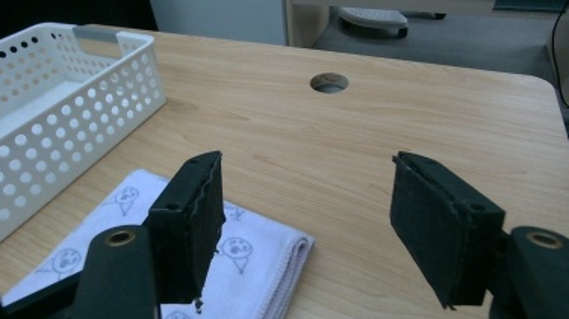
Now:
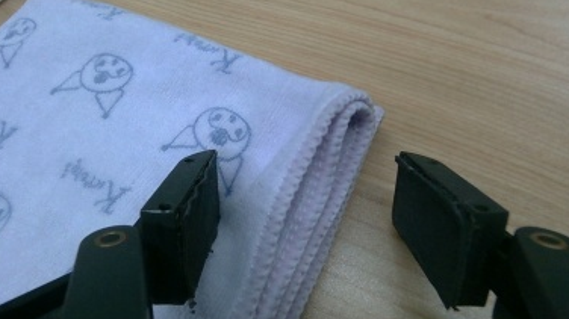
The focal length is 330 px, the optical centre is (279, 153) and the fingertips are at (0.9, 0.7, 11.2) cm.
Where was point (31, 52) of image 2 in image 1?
[137, 207]
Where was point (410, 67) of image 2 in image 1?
[331, 213]
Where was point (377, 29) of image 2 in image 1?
[315, 190]
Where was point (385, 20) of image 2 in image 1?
[319, 185]
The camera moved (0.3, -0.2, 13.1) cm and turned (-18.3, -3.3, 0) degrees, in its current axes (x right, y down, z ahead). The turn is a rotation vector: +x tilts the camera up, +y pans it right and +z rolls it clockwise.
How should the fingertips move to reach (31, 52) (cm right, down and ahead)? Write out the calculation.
Same point in image 1: (137, 207)
Lens distortion: small
Corrected for the turn = (137, 207) rotated by (18.3, 3.3, 0) degrees = (159, 101)
Disparity in x = 159 - 31 = 128 px
Pixels from centre = 159 - 279 = -120 px
Depth = (focal length × move right - pixels from centre × move ahead) / disparity = (330 × 0.3 - (-120) × 13.1) / 128 = (99 - (-1572)) / 128 = 1671 / 128 = 13.1 cm
Right of the camera ≈ -10.0 cm
Down from the camera ≈ -4.1 cm
Offset = (right, down, depth) - fingertips = (-10.0, -4.1, 13.1) - (0.9, 0.7, 11.2) = (-10.9, -4.8, 1.9) cm
Would the fingertips close on that exact spot? no
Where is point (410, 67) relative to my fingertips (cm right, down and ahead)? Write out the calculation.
Same point in image 1: (331, 213)
Lens distortion: small
Corrected for the turn = (331, 213) rotated by (18.3, 3.3, 0) degrees = (350, 107)
Disparity in x = 350 - 410 = -60 px
Pixels from centre = 350 - 279 = 71 px
Depth = (focal length × move right - pixels from centre × move ahead) / disparity = (330 × 0.3 - 71 × 13.1) / (-60) = (99 - 930.1) / (-60) = -831.1 / (-60) = 13.9 cm
Right of the camera = (x - centre x) × depth / focal length = (410 - 279) × 13.9 / 330 = 5.5 cm
Down from the camera = (y - centre y) × depth / focal length = (67 - 153) × 13.9 / 330 = -3.6 cm
Offset = (right, down, depth) - fingertips = (5.5, -3.6, 13.9) - (0.9, 0.7, 11.2) = (4.6, -4.3, 2.7) cm
Would the fingertips close on that exact spot? no
